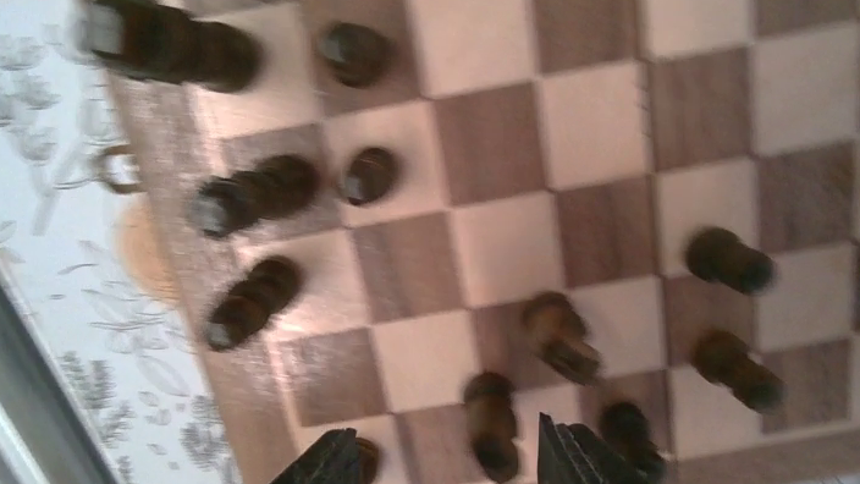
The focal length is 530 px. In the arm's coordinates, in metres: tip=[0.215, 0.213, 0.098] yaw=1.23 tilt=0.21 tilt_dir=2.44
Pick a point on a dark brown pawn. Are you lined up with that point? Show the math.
Dark brown pawn: pixel (489, 388)
Going straight down, the gripper lands at: (447, 328)
Offset right in the image ~ 0.012 m
Offset up in the image ~ -0.018 m
Image right, in the arm's axes = (cos(yaw), sin(yaw)) = (cos(1.23), sin(1.23)) = (0.334, 0.942)
Image up, in the arm's axes = (-sin(yaw), cos(yaw)) = (-0.942, 0.334)
Move = offset right * image right + offset up * image up = 0.012 * (0.334, 0.942) + (-0.018) * (-0.942, 0.334) = (0.021, 0.005) m
New position = tip + move = (0.215, 0.213) + (0.021, 0.005) = (0.236, 0.218) m
Distance to move = sqrt(0.021**2 + 0.005**2) = 0.022 m
Lined up (within 0.02 m)? 0.022 >= 0.02, so no
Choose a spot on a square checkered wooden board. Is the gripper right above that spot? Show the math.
Square checkered wooden board: pixel (608, 109)
Going straight down, the gripper lands at: (447, 328)
Offset right in the image ~ 0.046 m
Offset up in the image ~ 0.063 m
Image right, in the arm's axes = (cos(yaw), sin(yaw)) = (cos(1.23), sin(1.23)) = (0.334, 0.942)
Image up, in the arm's axes = (-sin(yaw), cos(yaw)) = (-0.942, 0.334)
Move = offset right * image right + offset up * image up = 0.046 * (0.334, 0.942) + 0.063 * (-0.942, 0.334) = (-0.044, 0.064) m
New position = tip + move = (0.215, 0.213) + (-0.044, 0.064) = (0.171, 0.277) m
Distance to move = sqrt((-0.044)**2 + 0.064**2) = 0.078 m
Lined up (within 0.02 m)? 0.078 >= 0.02, so no
